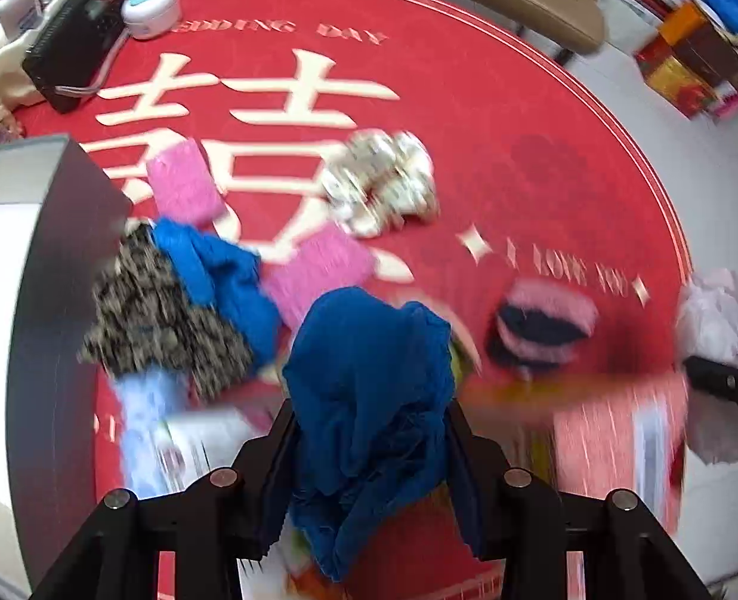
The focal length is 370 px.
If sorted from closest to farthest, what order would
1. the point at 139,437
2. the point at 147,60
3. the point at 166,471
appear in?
the point at 166,471, the point at 139,437, the point at 147,60

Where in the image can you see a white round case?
[151, 13]

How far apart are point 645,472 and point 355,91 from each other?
326 millimetres

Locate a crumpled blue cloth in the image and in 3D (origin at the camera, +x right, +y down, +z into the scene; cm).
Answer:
(368, 377), at (0.0, 1.7, 8.0)

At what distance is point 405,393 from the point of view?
0.281ft

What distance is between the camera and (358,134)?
0.899ft

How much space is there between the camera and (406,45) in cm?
30.5

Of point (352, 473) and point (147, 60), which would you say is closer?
point (352, 473)

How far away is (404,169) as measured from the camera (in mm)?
230

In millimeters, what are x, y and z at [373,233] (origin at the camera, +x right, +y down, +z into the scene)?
(3, -45, 244)

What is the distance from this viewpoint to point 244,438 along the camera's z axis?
0.437 ft

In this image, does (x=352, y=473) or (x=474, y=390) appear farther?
(x=474, y=390)

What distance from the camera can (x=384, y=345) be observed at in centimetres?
8.3

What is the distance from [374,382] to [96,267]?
224mm

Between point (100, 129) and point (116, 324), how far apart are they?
0.218m

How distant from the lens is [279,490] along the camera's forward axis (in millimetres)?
78

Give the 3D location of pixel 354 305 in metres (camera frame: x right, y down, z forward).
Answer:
(-0.003, 0.001, 0.084)

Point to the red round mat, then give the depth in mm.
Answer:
(517, 102), 311 mm

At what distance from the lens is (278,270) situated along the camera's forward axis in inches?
8.78

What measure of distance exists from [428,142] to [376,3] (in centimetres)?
20.9
